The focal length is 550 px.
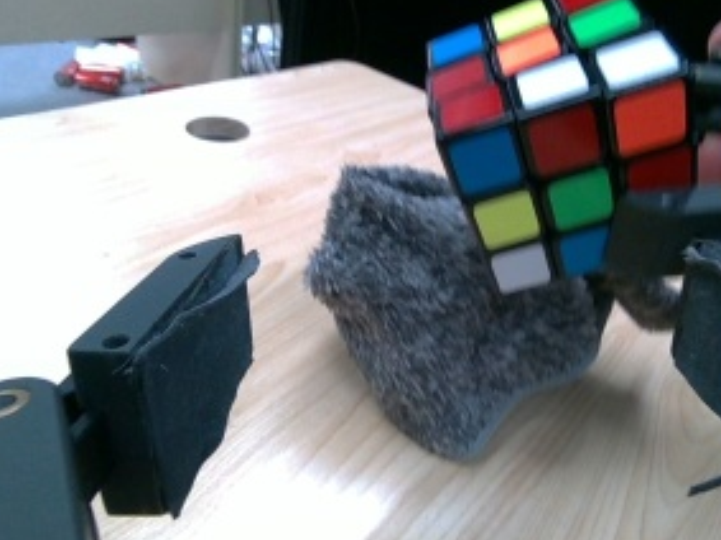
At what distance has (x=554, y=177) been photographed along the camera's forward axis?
13.4 cm

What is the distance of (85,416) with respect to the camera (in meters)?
0.072

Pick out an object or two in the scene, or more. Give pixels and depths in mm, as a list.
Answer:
- grey furry cloth (442, 324): 205 mm

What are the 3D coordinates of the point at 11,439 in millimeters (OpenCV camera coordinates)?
(-37, 18, 62)

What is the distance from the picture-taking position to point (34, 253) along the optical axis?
0.981ft

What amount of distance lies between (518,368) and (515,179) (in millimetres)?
112

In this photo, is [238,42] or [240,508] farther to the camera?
[238,42]

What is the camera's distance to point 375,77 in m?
0.612

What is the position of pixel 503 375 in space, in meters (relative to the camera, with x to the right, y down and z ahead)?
(0.059, 0.043, 0.223)

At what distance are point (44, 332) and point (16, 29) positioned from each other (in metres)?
1.470

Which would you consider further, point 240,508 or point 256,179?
point 256,179

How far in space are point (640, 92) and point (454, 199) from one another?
0.348ft

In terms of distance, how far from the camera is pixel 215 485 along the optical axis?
8.22 inches

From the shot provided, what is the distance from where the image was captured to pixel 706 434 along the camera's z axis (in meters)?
0.258

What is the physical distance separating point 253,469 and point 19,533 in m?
0.173

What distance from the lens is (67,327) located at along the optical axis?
260 mm

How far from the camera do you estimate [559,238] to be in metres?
0.144

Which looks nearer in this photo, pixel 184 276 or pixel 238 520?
pixel 184 276
